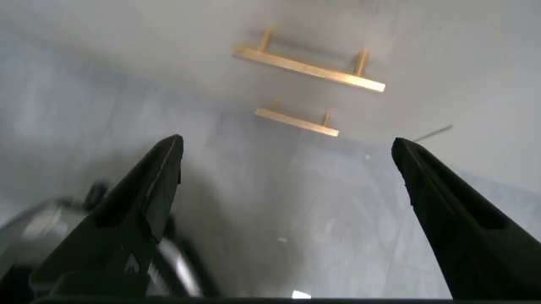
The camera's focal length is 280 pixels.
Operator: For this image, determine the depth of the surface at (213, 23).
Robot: 0.249 metres
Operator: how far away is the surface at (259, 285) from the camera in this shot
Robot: 0.653 metres
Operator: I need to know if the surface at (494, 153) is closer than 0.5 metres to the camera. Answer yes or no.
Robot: Yes
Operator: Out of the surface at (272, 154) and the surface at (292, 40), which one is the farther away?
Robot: The surface at (272, 154)
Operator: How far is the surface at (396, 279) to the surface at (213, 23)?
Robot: 0.649 metres
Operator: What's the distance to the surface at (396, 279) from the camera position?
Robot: 0.626 metres
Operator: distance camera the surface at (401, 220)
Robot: 0.655 metres
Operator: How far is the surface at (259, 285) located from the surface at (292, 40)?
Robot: 0.586 metres
